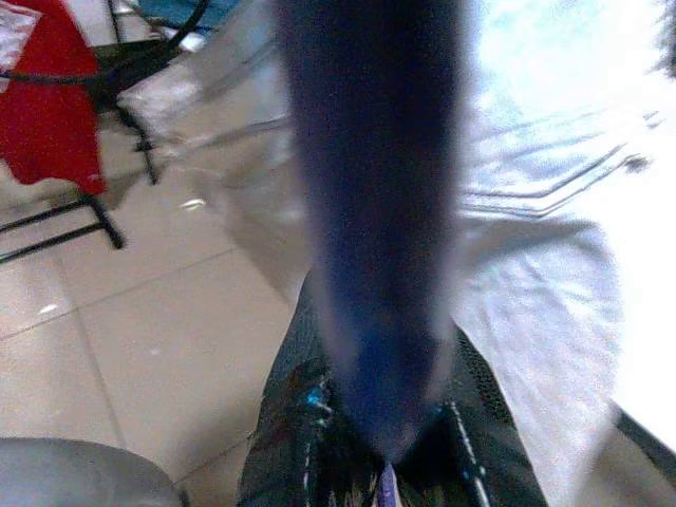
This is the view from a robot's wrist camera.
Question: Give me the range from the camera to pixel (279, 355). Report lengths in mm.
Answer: ~68 mm

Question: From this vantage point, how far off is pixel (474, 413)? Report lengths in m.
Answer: ~0.058 m

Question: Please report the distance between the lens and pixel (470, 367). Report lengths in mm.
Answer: ~64 mm

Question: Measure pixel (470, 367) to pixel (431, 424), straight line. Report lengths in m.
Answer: ~0.011 m

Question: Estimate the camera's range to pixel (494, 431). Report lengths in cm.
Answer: ~5.7 cm

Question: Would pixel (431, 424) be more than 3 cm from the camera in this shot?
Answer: Yes

